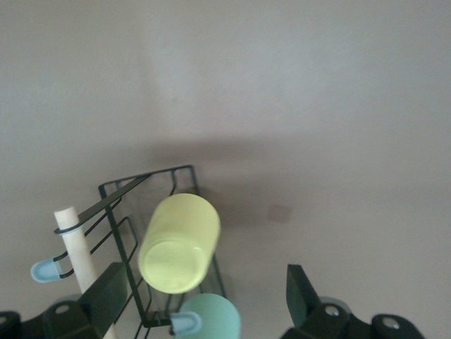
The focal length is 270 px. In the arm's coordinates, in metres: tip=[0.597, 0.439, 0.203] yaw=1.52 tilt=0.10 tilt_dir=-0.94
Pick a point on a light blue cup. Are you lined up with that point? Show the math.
Light blue cup: pixel (207, 316)
Spot straight below the gripper: (229, 187)
Error right in the image ≈ -0.021 m
Error up in the image ≈ -0.131 m
Image right, in the arm's axes = (cos(yaw), sin(yaw)) = (cos(1.52), sin(1.52)) = (0.051, 0.999)
Image up, in the arm's axes = (-sin(yaw), cos(yaw)) = (-0.999, 0.051)
Move = error right * image right + error up * image up = -0.021 * (0.051, 0.999) + (-0.131) * (-0.999, 0.051) = (0.130, -0.028) m
New position = tip + move = (0.597, 0.439) + (0.130, -0.028) = (0.727, 0.411) m
Distance to move = sqrt(0.130^2 + (-0.028)^2) = 0.133 m
Lined up (within 0.02 m)? 0.133 >= 0.02, so no
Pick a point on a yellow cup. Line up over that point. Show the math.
Yellow cup: pixel (182, 234)
Spot straight below the gripper: (229, 187)
Error right in the image ≈ -0.034 m
Error up in the image ≈ -0.009 m
Image right, in the arm's axes = (cos(yaw), sin(yaw)) = (cos(1.52), sin(1.52)) = (0.051, 0.999)
Image up, in the arm's axes = (-sin(yaw), cos(yaw)) = (-0.999, 0.051)
Move = error right * image right + error up * image up = -0.034 * (0.051, 0.999) + (-0.009) * (-0.999, 0.051) = (0.007, -0.034) m
New position = tip + move = (0.597, 0.439) + (0.007, -0.034) = (0.604, 0.405) m
Distance to move = sqrt(0.007^2 + (-0.034)^2) = 0.035 m
Lined up before the move (within 0.02 m)? 0.035 >= 0.02, so no
